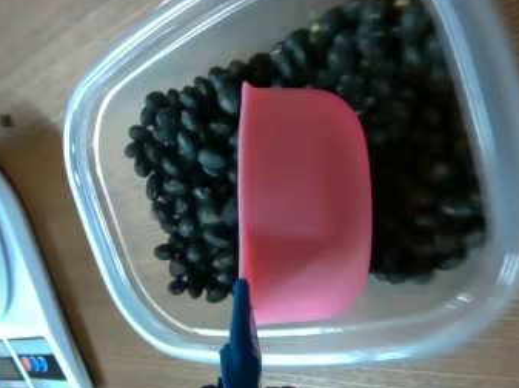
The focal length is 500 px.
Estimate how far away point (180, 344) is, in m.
0.19
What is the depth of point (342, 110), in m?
0.14
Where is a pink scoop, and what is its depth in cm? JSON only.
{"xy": [304, 170], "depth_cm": 13.5}
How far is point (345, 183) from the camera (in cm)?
13.7
